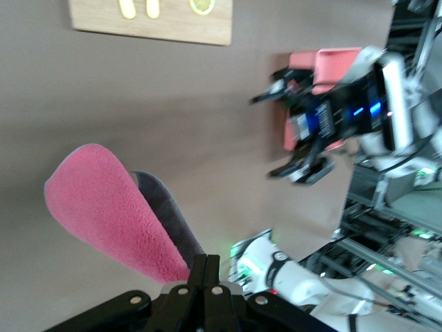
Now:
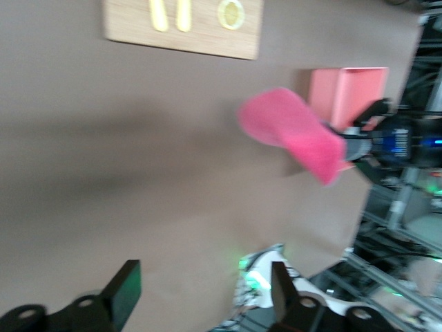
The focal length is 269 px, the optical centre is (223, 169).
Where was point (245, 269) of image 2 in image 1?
[235, 256]
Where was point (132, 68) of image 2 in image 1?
[103, 59]
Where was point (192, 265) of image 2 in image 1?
hidden
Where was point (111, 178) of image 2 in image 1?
hidden
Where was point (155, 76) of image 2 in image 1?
[127, 66]
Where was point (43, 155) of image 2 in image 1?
[16, 153]
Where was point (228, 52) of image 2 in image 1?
[202, 38]
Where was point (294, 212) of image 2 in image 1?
[280, 197]
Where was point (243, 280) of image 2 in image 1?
[234, 267]
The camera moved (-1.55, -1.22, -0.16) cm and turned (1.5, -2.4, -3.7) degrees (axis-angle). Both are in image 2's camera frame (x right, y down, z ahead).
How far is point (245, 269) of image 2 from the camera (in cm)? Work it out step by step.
In image 1: (235, 256)
Lens distortion: small
Without the rotation = (235, 256) rotated by (-1.5, 2.4, 3.7) degrees = (241, 265)
Shift in x = 241 − 245 = -4 px, too small to triangulate
Depth by eye ≈ 94.3 cm
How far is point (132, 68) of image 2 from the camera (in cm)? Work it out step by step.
In image 1: (103, 59)
Lens distortion: small
Without the rotation = (103, 59) rotated by (-1.5, 2.4, 3.7) degrees = (124, 62)
Shift in x = 124 − 132 = -8 px, too small to triangulate
Depth by eye ≈ 51.1 cm
